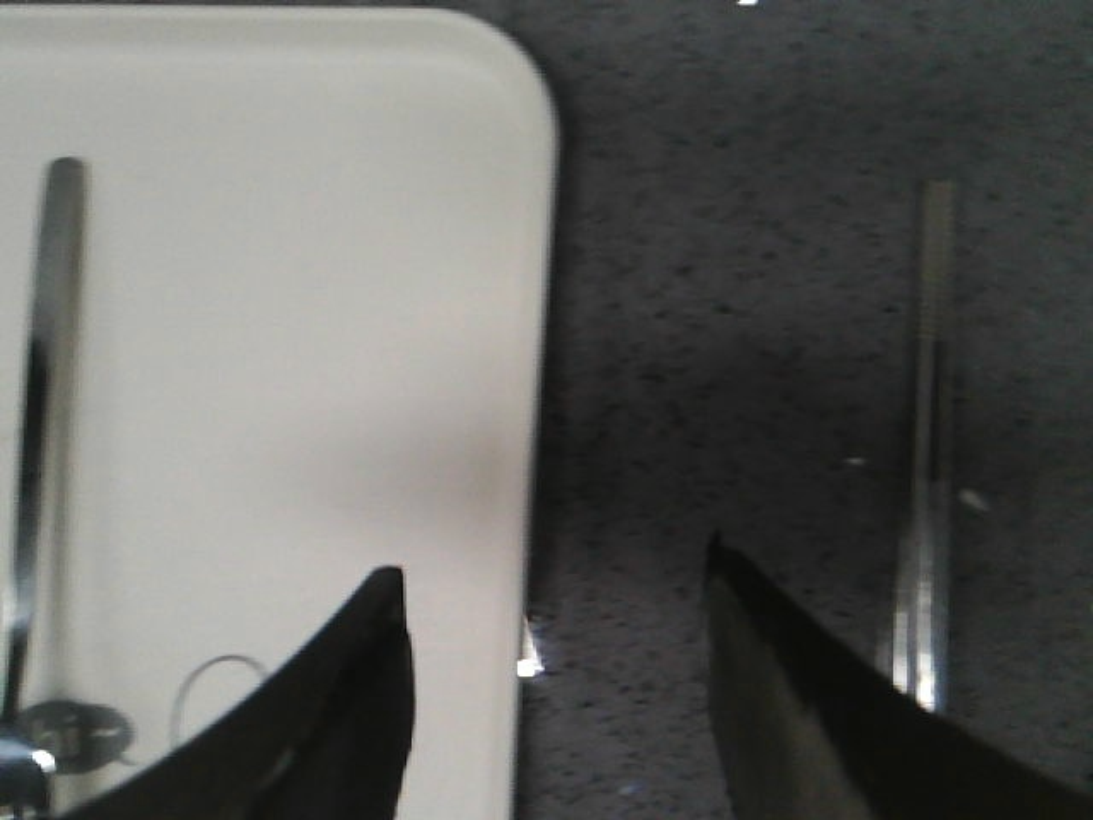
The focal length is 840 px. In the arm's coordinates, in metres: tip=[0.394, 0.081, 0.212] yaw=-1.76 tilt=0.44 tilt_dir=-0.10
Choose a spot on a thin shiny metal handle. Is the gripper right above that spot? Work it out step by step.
Thin shiny metal handle: pixel (62, 200)
Going straight down, the gripper lands at: (576, 546)
Error right in the image ~ -0.128 m
Error up in the image ~ 0.091 m
Image right, in the arm's axes = (cos(yaw), sin(yaw)) = (cos(-1.76), sin(-1.76)) = (-0.188, -0.982)
Image up, in the arm's axes = (-sin(yaw), cos(yaw)) = (0.982, -0.188)
Move = error right * image right + error up * image up = -0.128 * (-0.188, -0.982) + 0.091 * (0.982, -0.188) = (0.113, 0.109) m
Goal = tip + move = (0.394, 0.081) + (0.113, 0.109) = (0.507, 0.190) m
Distance to move = sqrt(0.113**2 + 0.109**2) = 0.157 m
Lined up (within 0.02 m)? 0.157 >= 0.02, so no
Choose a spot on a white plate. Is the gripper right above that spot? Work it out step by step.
White plate: pixel (325, 180)
Going straight down, the gripper lands at: (576, 546)
Error right in the image ~ -0.062 m
Error up in the image ~ 0.095 m
Image right, in the arm's axes = (cos(yaw), sin(yaw)) = (cos(-1.76), sin(-1.76)) = (-0.188, -0.982)
Image up, in the arm's axes = (-sin(yaw), cos(yaw)) = (0.982, -0.188)
Move = error right * image right + error up * image up = -0.062 * (-0.188, -0.982) + 0.095 * (0.982, -0.188) = (0.105, 0.043) m
Goal = tip + move = (0.394, 0.081) + (0.105, 0.043) = (0.499, 0.124) m
Distance to move = sqrt(0.105**2 + 0.043**2) = 0.113 m
Lined up (within 0.02 m)? 0.113 >= 0.02, so no
